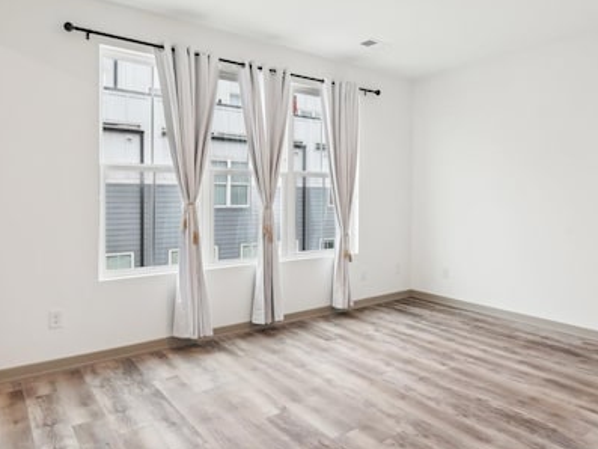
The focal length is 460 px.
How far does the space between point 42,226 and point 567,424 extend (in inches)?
140

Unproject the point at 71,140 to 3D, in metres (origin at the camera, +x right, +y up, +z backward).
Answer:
(-1.66, 0.62, -3.35)

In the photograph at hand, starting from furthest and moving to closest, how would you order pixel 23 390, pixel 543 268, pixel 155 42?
pixel 543 268
pixel 155 42
pixel 23 390

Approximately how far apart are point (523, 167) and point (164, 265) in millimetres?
3577

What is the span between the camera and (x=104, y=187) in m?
3.60

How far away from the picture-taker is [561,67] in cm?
415

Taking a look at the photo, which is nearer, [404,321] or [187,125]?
[187,125]

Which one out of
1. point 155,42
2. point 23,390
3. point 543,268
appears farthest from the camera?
point 543,268

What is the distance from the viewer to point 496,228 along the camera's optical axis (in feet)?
15.8

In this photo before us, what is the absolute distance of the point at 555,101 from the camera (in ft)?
13.9

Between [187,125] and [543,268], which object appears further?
[543,268]

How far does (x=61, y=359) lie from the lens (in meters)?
3.40

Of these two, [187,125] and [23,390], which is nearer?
[23,390]

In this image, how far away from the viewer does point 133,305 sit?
12.2 feet

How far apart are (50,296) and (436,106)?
4.40 m

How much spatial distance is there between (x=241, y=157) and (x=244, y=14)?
1.29 metres

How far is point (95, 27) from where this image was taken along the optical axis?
3408mm

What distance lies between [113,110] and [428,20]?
2.71 metres

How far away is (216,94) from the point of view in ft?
12.8

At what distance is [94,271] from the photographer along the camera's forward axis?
138 inches

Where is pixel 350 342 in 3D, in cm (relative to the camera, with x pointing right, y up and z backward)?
(45, -101, -405)

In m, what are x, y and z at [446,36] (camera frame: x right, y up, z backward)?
(1.38, 1.75, -4.08)

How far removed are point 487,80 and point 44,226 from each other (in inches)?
173
